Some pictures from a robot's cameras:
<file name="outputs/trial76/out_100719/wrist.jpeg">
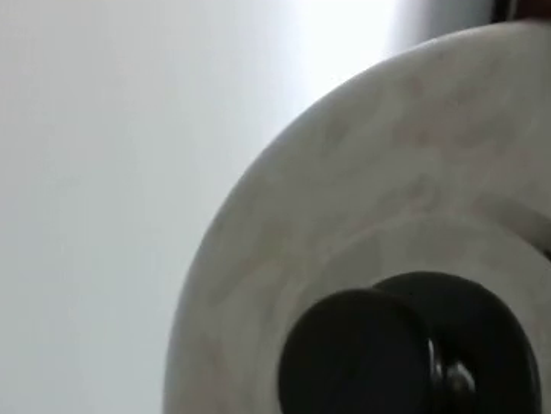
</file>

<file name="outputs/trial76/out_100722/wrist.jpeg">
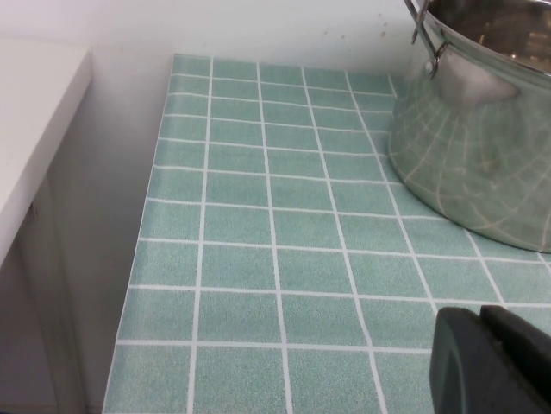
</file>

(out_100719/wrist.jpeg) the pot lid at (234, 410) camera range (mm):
177
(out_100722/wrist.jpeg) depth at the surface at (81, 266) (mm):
719
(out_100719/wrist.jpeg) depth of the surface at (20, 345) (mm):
650
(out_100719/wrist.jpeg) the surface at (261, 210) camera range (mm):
182
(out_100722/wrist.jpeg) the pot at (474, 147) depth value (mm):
361
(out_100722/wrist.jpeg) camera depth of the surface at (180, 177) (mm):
401
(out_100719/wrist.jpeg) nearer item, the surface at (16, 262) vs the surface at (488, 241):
surface at (488, 241)
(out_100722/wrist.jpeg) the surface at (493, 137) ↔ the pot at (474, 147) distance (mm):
16
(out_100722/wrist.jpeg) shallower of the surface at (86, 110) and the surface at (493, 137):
surface at (493, 137)
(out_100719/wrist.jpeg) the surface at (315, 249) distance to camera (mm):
174
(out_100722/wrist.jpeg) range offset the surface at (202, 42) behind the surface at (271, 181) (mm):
141
